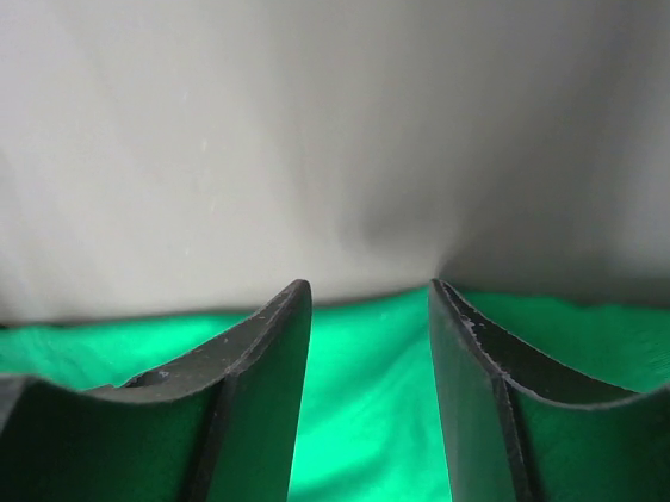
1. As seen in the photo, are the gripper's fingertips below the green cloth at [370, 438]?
No.
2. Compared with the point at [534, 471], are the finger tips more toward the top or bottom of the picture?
The finger tips are nearer the top of the picture than the point at [534, 471].
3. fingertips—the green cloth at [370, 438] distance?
The separation between the fingertips and the green cloth at [370, 438] measures 0.097 metres.
